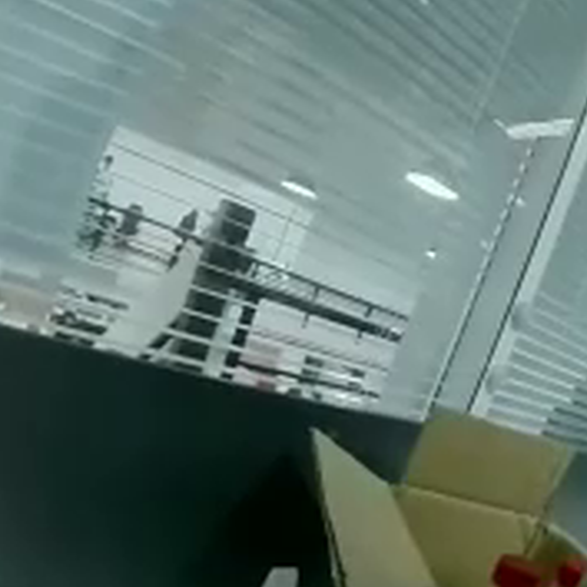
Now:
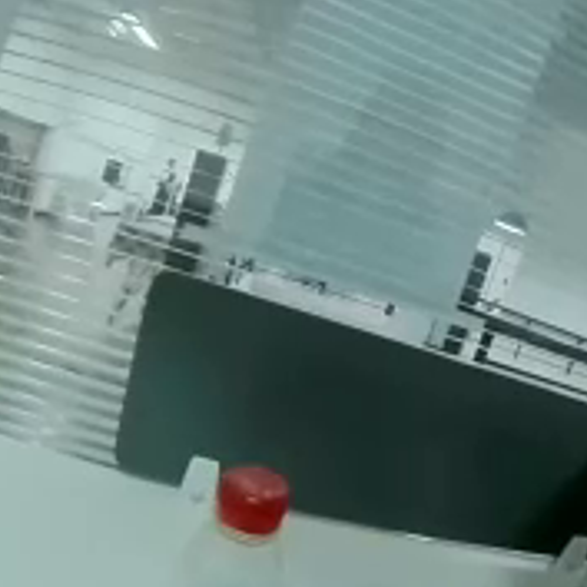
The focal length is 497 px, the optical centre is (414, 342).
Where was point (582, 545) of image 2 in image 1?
[286, 578]
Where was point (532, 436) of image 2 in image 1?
[179, 443]
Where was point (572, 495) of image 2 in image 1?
[251, 517]
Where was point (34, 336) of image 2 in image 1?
out of view
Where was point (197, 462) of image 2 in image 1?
out of view
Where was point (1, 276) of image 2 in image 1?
out of view
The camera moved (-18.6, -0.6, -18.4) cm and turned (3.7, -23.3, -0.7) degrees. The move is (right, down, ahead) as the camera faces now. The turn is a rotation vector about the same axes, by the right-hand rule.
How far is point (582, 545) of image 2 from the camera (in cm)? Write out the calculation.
In image 1: (286, 578)
Lens distortion: too large to triangulate
Depth by eye ≈ 70.1 cm
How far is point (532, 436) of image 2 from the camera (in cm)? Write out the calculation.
In image 1: (179, 443)
Lens distortion: too large to triangulate
Depth by eye ≈ 64.3 cm
